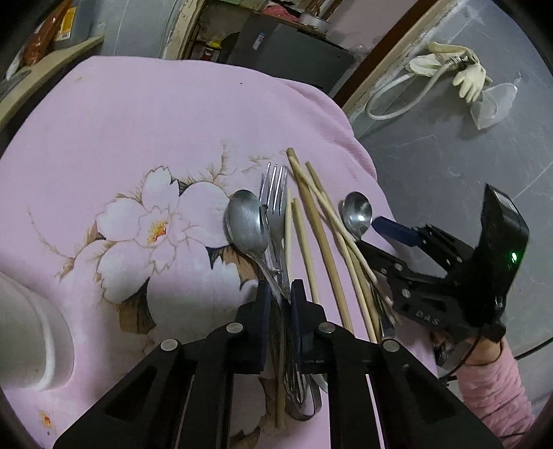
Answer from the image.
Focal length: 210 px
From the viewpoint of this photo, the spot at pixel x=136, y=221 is 11.0 centimeters away.
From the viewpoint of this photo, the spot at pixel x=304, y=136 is 24.6 centimeters away.
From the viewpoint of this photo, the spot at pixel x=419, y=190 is 63.6 centimeters away.
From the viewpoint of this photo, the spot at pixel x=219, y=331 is 7.5 centimeters away.
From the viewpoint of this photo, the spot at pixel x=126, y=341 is 7.7 centimeters away.
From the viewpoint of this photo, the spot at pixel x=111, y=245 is 9.5 centimeters away.
